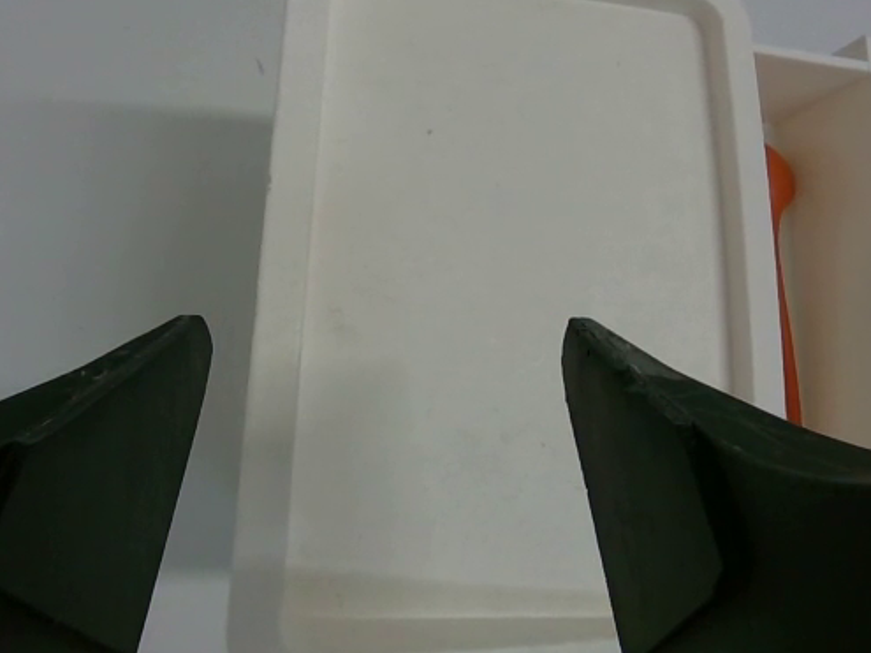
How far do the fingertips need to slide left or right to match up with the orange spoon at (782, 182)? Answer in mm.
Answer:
right 199 millimeters
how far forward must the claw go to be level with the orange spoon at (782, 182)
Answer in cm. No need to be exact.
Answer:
17 centimeters
